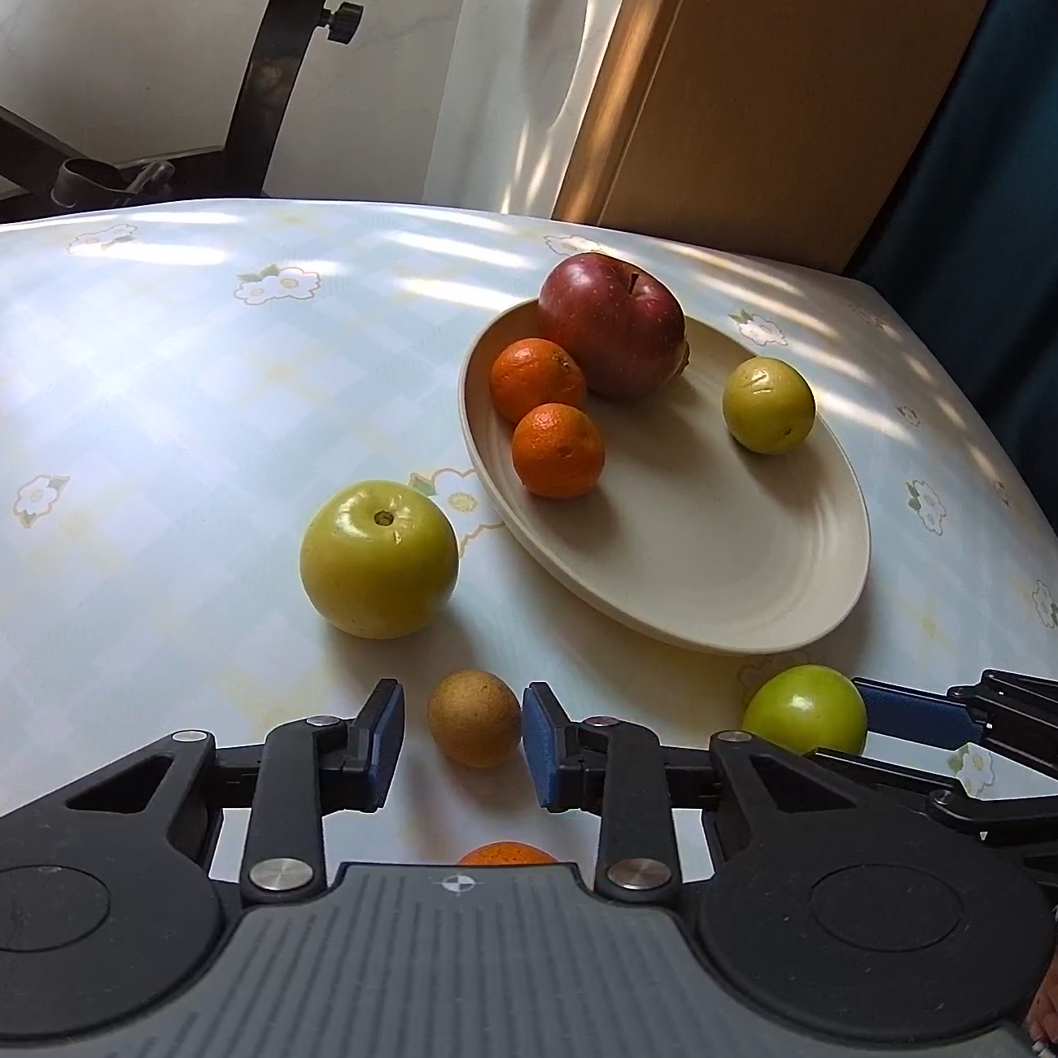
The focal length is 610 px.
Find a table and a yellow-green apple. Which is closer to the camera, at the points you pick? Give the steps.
Table: pixel (105, 406), depth ≈ 22.1 cm
Yellow-green apple: pixel (378, 558), depth ≈ 16.4 cm
Depths: 16.4 < 22.1
Closer to the camera: yellow-green apple
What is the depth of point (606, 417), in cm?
26.6
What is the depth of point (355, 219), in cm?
33.7
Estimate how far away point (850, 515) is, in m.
0.24
